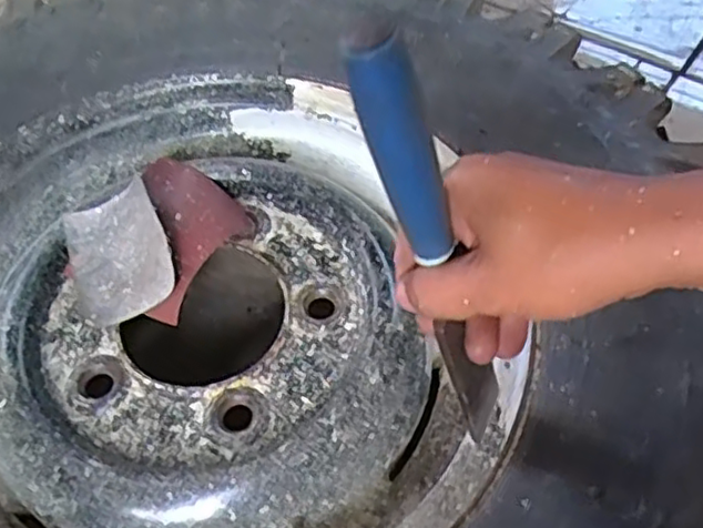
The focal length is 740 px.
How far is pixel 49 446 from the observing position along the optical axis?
44.2 centimetres

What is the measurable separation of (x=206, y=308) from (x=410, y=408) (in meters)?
0.284

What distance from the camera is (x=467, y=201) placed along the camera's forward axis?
30.0 cm

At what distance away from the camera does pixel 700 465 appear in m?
0.385

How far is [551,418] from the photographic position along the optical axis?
0.420 m

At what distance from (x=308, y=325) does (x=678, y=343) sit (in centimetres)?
23.2

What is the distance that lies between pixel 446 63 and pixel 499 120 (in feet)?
0.219

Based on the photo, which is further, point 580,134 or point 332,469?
point 580,134

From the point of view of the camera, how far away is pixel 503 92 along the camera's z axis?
0.552 m

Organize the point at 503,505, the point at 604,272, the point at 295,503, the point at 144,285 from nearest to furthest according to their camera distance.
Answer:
the point at 604,272
the point at 503,505
the point at 295,503
the point at 144,285

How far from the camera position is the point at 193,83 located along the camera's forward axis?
61.9 centimetres

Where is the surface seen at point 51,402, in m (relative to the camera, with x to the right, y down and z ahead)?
(-0.194, 0.089, 0.476)

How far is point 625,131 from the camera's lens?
0.527 metres

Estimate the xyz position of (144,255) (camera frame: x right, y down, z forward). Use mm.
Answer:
(-145, -6, 514)

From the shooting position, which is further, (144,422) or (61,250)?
(61,250)

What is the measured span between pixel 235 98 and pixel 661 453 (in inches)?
16.69

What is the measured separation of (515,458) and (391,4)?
382 mm

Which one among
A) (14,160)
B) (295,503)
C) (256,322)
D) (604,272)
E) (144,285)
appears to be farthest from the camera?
(256,322)

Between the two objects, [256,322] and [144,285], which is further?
[256,322]

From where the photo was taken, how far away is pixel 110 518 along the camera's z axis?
42.6 centimetres

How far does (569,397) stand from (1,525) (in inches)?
13.82

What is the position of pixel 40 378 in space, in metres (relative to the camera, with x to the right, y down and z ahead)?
(-0.205, 0.075, 0.483)

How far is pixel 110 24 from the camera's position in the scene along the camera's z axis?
616 millimetres
